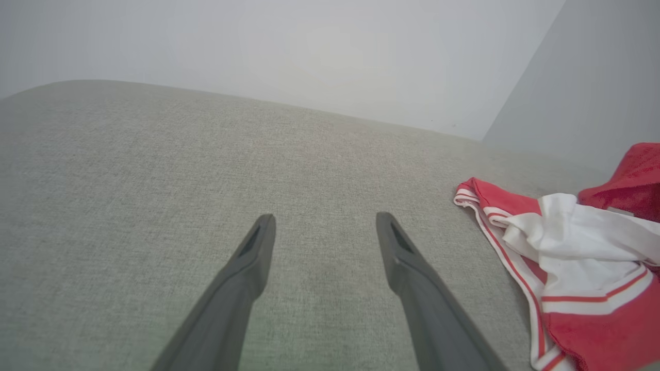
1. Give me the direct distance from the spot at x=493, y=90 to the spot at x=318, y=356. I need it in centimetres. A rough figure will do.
69 cm
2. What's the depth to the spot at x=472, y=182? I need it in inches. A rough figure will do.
10 in
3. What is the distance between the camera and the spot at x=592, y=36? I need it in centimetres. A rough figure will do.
50 cm
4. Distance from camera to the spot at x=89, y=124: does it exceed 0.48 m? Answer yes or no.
no
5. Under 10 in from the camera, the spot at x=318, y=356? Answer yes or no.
yes
